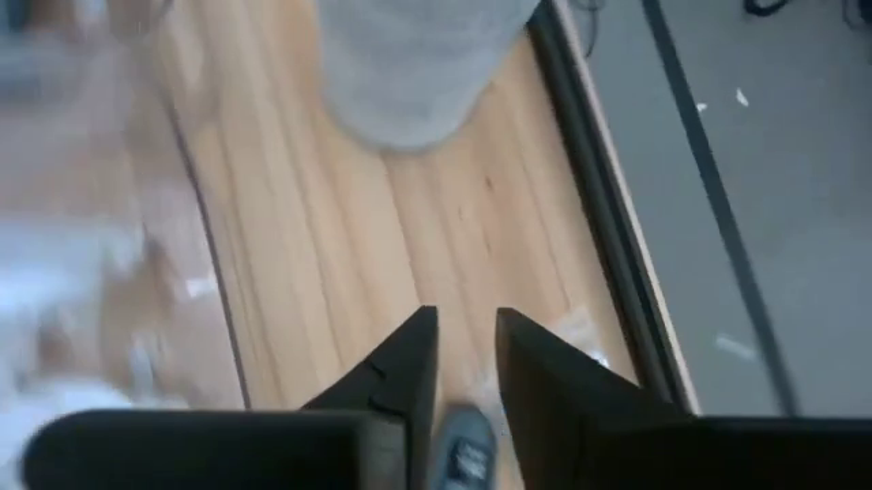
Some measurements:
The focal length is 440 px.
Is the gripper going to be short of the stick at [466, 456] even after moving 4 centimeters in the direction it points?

Yes

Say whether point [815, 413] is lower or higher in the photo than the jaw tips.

Lower

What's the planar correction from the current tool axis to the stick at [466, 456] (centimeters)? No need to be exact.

1 centimeter right, 14 centimeters down

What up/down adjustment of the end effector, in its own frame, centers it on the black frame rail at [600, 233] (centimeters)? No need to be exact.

4 centimeters down

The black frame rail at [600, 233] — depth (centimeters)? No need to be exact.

30 centimeters

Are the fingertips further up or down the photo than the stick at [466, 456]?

Up

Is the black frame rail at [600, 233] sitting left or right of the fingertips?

Right

